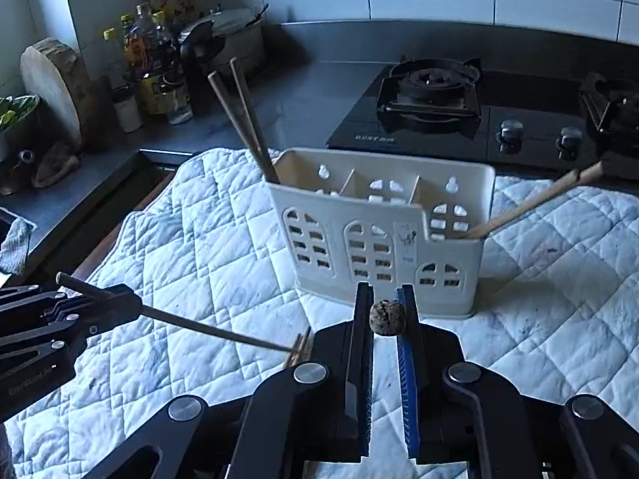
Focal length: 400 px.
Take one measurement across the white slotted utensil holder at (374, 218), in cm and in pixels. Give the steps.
Real size ≈ 18.0 cm
Edges: (280, 221), (482, 242)
Size in the image = √((482 - 280)² + (242 - 221)²) = 203 px
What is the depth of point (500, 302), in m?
0.389
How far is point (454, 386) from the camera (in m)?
0.075
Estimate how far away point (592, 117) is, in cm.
72.5
